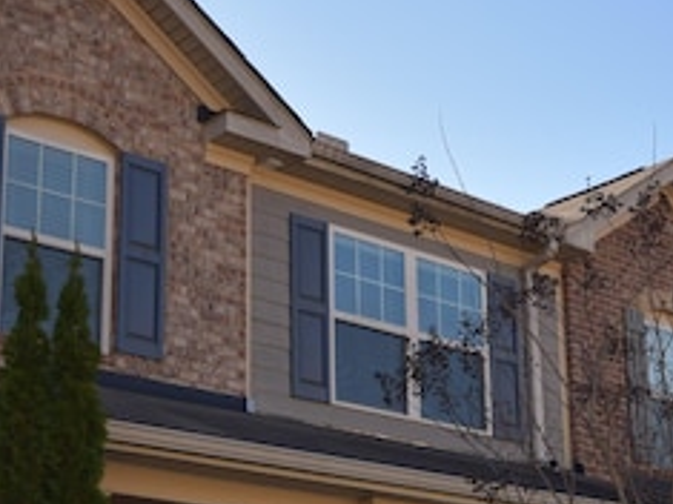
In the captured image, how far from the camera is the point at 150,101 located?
1233cm

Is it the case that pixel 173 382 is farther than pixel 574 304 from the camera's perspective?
No

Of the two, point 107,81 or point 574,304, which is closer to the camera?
point 107,81

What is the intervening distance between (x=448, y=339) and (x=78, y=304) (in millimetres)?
5594

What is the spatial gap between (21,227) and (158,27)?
7.81ft

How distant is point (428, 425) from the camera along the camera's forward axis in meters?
12.8

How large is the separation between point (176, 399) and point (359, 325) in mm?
2162

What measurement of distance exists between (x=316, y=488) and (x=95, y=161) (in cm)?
340

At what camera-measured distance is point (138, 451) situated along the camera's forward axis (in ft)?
29.6

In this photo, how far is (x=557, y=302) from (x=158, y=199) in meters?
4.32

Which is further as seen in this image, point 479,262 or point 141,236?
point 479,262

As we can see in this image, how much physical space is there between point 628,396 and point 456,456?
399 cm

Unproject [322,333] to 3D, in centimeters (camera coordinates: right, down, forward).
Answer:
(-12, 69, 1259)

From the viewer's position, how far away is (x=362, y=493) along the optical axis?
10.2 m

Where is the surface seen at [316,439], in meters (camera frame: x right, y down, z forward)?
(-0.15, 1.42, 11.25)

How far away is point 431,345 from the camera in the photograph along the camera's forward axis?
8563 mm

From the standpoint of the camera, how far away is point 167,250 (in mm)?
11861

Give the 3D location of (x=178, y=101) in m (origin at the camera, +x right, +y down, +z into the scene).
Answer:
(-1.30, -1.23, 12.53)

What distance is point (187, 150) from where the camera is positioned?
40.7ft

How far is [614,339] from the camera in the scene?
8494 mm

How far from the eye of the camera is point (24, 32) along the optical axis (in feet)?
38.8
